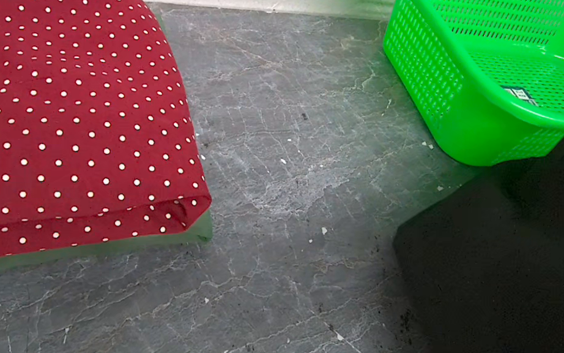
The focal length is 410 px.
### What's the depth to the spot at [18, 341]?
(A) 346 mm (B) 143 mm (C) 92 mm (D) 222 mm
D

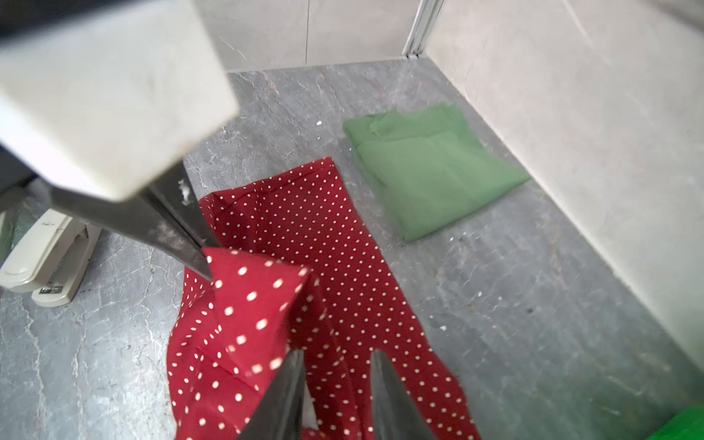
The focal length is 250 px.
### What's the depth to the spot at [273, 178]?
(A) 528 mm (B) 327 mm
B

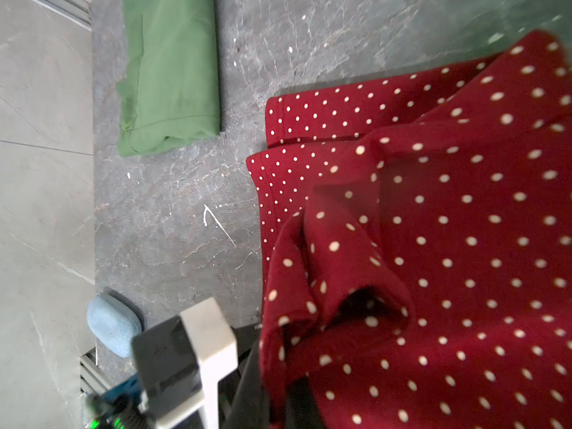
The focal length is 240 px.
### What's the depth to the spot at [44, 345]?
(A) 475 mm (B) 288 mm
A

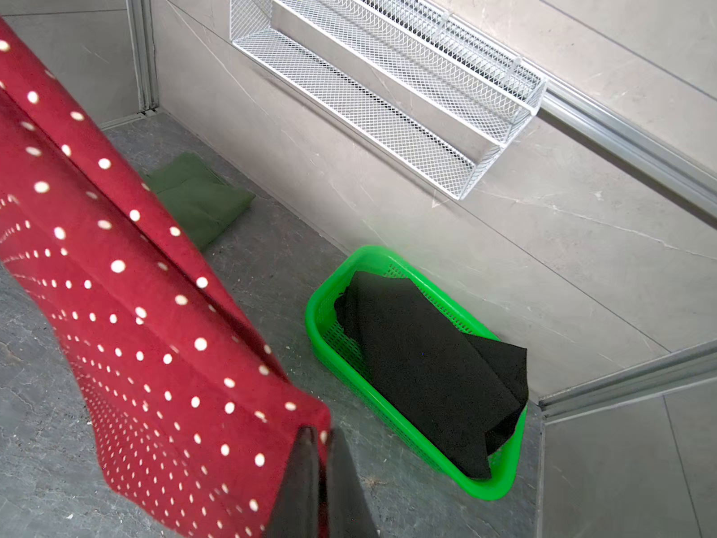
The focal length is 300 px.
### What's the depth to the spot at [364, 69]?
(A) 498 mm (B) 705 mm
A

